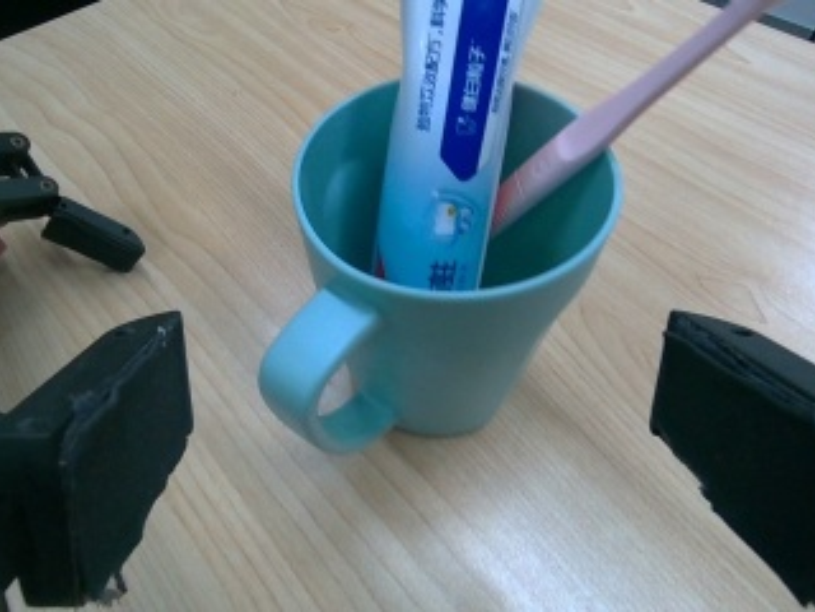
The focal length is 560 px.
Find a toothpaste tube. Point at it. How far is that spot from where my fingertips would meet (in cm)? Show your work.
Where the fingertips would meet: pixel (417, 337), depth: about 11.2 cm
Toothpaste tube: pixel (467, 34), depth: about 13.0 cm
Forward = object depth - fingertip depth = 13.0 - 11.2 = 1.8 cm
Right of the fingertips: about 1.3 cm
Down from the fingertips: about -7.1 cm
Straight-line distance = sqrt(forward^2 + right^2 + down^2) = sqrt(1.8^2 + 1.3^2 + (-7.1)^2) = 7.4 cm
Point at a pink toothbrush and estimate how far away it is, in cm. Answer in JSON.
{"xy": [587, 136], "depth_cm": 14.2}
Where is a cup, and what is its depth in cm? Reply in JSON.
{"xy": [431, 348], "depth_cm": 14.2}
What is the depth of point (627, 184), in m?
0.280
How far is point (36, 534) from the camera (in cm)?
6.1
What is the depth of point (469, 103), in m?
0.137
